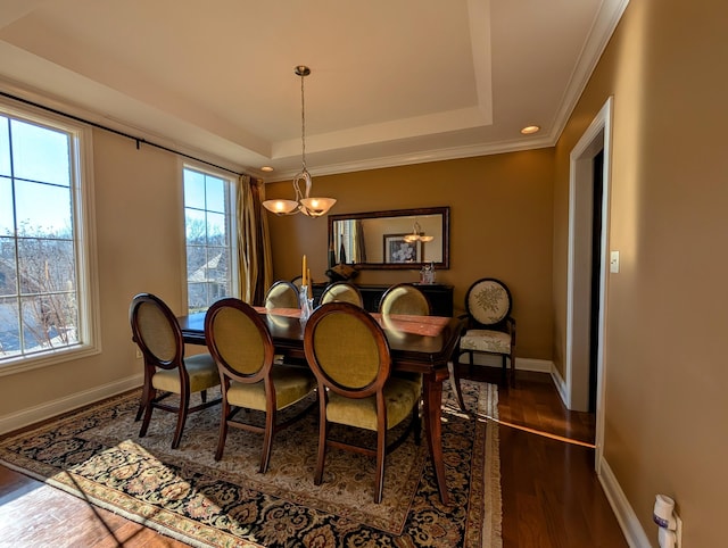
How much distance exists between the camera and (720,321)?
92 centimetres

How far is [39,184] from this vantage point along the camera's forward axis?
2.63 meters

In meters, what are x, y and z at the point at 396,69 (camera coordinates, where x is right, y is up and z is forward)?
(0.25, 1.56, 2.59)

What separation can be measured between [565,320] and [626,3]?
2.19 meters

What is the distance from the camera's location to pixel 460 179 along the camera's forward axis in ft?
12.7

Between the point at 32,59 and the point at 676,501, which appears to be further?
the point at 32,59

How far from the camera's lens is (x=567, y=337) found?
285cm

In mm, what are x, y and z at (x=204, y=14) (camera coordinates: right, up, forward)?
(-936, 1522, 1983)

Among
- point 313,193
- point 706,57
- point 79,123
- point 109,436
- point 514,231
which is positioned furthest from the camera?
point 313,193

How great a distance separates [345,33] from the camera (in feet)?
7.14

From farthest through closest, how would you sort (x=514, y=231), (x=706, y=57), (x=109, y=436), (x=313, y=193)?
1. (x=313, y=193)
2. (x=514, y=231)
3. (x=109, y=436)
4. (x=706, y=57)

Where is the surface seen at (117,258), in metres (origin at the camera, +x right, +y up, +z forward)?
(-2.26, 0.14, 3.11)

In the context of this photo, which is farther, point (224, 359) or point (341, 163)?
point (341, 163)

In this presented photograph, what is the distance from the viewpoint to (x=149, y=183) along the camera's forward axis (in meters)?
3.37

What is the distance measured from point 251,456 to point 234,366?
58 cm

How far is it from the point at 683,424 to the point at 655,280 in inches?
20.3

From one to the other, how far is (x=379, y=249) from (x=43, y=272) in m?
3.16

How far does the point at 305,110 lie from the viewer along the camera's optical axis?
327 cm

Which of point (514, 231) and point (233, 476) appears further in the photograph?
point (514, 231)

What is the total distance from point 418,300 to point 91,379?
2871 millimetres

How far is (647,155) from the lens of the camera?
136 cm

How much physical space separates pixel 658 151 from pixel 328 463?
219cm

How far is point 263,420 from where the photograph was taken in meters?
2.54
